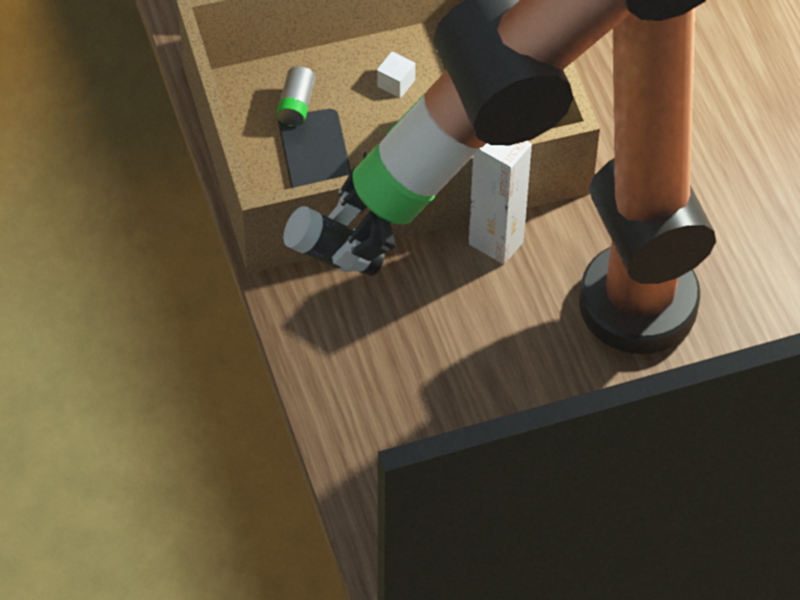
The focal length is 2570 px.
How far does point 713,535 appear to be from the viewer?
2423 millimetres

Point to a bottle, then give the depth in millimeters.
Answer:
(324, 240), 2475 millimeters

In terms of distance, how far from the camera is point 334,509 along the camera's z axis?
8.748ft

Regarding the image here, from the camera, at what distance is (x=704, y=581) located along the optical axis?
2503 mm

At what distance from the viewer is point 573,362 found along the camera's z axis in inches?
108.96

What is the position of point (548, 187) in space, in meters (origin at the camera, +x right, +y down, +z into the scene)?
(0.165, -0.125, 2.857)

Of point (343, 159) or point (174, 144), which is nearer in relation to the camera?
point (343, 159)

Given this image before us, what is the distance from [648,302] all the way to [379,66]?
47.0 cm

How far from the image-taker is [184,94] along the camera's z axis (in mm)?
2965

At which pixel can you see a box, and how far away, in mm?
[499, 199], 2745 mm

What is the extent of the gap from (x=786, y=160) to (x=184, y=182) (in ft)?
4.151

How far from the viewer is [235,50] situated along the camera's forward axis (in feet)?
9.730

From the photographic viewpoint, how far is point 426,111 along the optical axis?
239.2 centimetres

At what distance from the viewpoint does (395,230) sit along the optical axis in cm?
284.1

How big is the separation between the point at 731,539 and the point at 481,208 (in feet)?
1.709

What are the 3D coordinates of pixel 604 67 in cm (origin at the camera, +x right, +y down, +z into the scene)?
(23.8, -27.0, 299.1)

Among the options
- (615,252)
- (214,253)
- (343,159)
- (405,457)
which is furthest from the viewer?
(214,253)

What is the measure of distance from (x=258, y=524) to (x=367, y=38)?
2.858 ft

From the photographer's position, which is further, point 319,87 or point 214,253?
point 214,253
